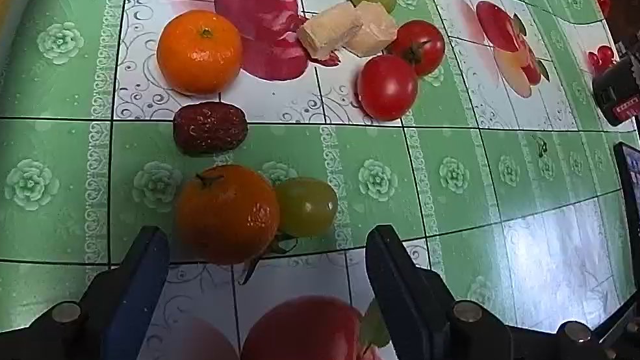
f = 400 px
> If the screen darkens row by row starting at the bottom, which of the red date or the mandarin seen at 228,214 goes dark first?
the mandarin
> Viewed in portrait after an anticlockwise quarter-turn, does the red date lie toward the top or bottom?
bottom
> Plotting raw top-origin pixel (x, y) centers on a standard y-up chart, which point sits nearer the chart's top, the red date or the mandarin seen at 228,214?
the mandarin
